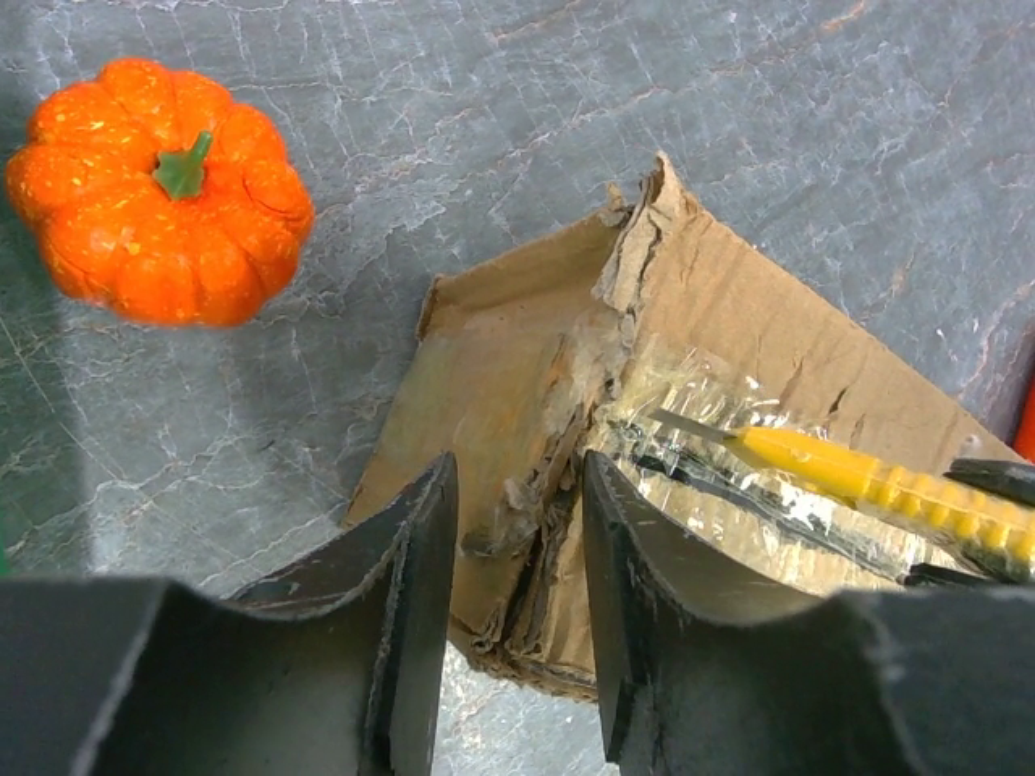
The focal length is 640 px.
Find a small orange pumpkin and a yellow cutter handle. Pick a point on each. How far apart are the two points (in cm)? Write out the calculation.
Small orange pumpkin: pixel (159, 194), depth ≈ 17.6 cm
Yellow cutter handle: pixel (940, 505), depth ≈ 10.0 cm
Difference in the image plane ≈ 18.4 cm
Depth difference = 17.6 − 10.0 = 7.6 cm
Total distance = √(difference in the image plane² + depth difference²) = √(18.4² + 7.6²) = 19.9 cm
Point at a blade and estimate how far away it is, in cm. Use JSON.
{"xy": [663, 416], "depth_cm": 15.1}
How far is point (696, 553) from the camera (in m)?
0.09
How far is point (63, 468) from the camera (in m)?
0.20
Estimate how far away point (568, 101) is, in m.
0.30
